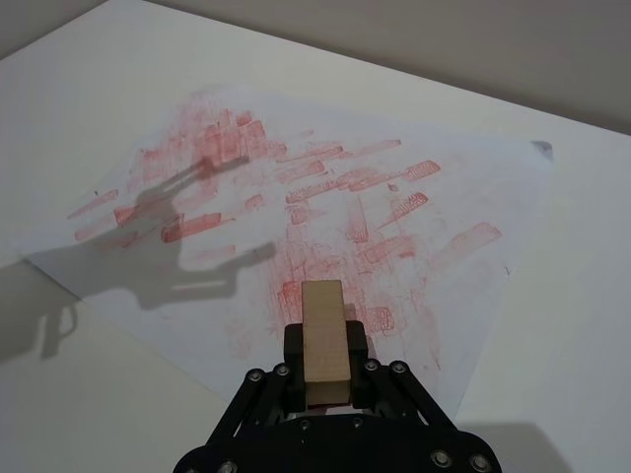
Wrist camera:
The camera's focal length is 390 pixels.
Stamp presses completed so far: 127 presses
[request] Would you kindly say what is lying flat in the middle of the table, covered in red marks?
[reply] A sheet of white paper
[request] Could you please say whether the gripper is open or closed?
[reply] The gripper is closed around the block it is holding.
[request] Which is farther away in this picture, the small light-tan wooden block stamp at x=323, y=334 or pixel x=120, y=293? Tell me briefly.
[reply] It would be pixel x=120, y=293.
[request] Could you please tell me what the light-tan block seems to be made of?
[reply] Wood
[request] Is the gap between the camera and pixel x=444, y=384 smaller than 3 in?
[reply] nope
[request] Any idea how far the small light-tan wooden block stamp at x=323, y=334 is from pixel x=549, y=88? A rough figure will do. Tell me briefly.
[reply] 8 in
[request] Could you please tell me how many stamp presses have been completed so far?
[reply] So far, 127 presses have been completed.
